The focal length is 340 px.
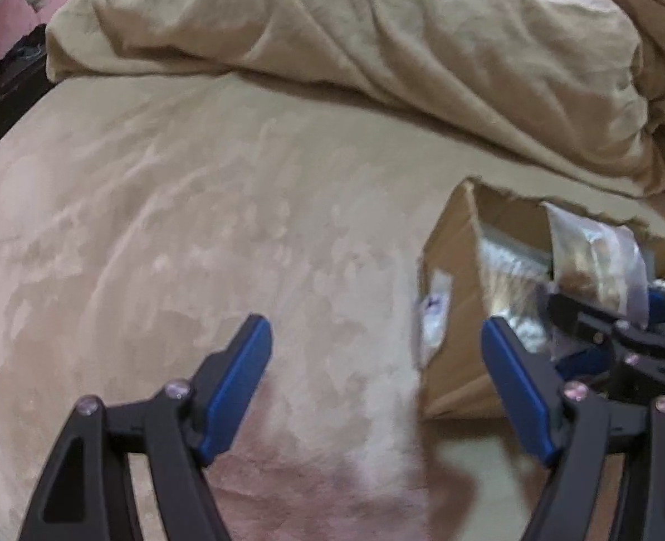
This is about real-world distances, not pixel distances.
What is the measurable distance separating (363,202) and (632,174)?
39.8 cm

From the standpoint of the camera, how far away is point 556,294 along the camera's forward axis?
146mm

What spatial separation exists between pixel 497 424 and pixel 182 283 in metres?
0.202

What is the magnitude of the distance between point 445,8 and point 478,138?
146mm

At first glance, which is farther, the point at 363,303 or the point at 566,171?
the point at 566,171

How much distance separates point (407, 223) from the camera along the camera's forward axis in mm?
247

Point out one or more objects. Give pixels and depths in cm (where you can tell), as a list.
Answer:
- dark bag [3, 92]
- box [454, 276]: 16.3 cm
- beige bedsheet [181, 209]: 22.7 cm
- rumpled beige duvet [404, 19]: 25.8 cm

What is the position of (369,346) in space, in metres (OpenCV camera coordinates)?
(0.020, 0.043, 0.191)

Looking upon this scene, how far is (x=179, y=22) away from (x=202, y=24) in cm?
3.1

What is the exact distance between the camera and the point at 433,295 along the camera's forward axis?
0.177 meters

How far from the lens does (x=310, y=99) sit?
325 millimetres

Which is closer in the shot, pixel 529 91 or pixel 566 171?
pixel 529 91

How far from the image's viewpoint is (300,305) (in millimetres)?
200

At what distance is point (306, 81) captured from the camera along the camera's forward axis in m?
0.332

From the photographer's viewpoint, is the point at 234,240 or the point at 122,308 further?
the point at 234,240

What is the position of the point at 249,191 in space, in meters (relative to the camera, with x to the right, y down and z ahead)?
(-0.062, -0.058, 0.245)

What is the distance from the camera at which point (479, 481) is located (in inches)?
5.87

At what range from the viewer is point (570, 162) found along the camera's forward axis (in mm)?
312
